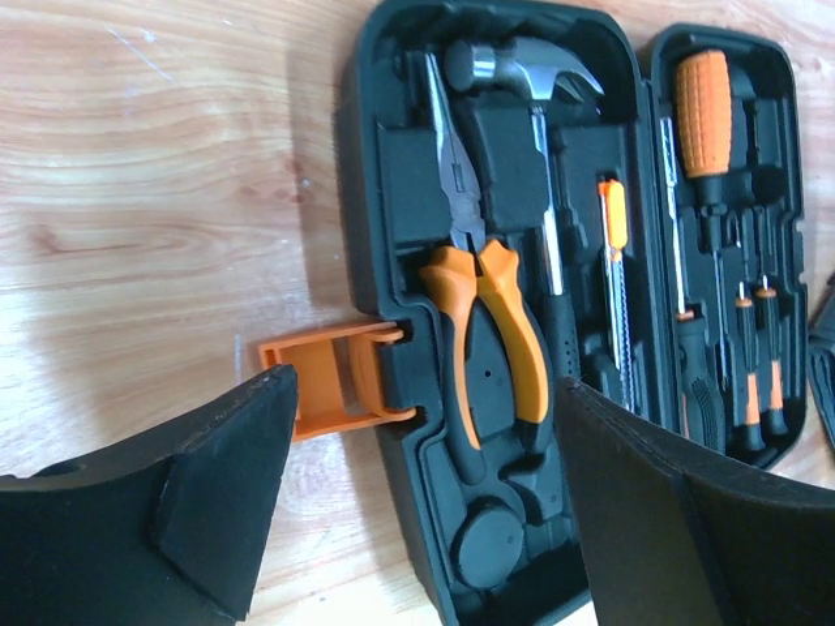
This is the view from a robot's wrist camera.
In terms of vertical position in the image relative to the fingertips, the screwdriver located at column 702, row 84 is further up.
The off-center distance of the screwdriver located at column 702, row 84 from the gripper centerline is 14.1 centimetres to the right.
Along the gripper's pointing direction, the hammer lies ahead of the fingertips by 12.6 centimetres.
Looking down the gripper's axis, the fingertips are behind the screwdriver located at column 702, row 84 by 18.4 centimetres.
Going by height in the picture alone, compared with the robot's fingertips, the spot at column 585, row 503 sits lower.
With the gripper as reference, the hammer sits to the right.
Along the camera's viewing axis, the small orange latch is 18.7 centimetres out.
